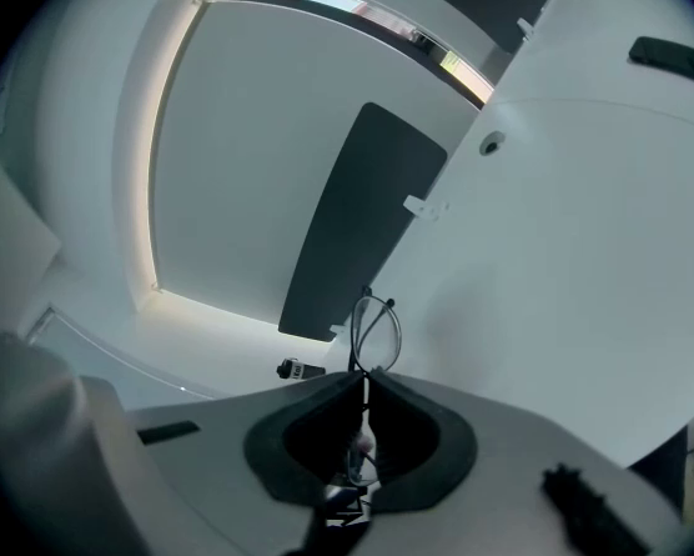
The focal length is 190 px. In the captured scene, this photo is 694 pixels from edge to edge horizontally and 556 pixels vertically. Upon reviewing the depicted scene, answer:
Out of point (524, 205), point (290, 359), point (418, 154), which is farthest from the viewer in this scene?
point (290, 359)

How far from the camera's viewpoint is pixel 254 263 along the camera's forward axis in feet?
2.326

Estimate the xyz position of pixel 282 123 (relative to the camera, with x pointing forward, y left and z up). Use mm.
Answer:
(455, 200, 452)

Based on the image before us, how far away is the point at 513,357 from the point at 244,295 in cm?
91.1

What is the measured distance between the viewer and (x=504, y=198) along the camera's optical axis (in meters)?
0.226

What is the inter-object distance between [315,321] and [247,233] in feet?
1.324

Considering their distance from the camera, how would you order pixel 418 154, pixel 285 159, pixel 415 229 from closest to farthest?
pixel 418 154 → pixel 415 229 → pixel 285 159

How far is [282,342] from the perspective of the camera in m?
0.866

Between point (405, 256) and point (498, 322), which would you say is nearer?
point (498, 322)

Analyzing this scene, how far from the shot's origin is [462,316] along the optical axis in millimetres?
257

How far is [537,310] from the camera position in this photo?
15.3cm

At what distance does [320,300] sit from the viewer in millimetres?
627

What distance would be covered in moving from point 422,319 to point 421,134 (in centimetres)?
40.6

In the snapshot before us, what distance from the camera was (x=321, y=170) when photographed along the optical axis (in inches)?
21.21

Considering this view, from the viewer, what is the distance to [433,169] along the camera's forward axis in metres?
0.389

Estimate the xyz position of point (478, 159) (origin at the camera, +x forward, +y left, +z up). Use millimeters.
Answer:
(293, -265, 247)

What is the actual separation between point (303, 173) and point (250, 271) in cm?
43.6

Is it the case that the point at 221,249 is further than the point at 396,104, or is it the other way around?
the point at 221,249

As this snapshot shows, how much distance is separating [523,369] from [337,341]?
2.179ft

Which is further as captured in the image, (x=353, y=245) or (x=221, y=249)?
(x=221, y=249)

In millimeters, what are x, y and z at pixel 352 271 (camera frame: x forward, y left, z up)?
(564, -16, 19)

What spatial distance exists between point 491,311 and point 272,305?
82.7cm

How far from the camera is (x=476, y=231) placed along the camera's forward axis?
0.895 ft
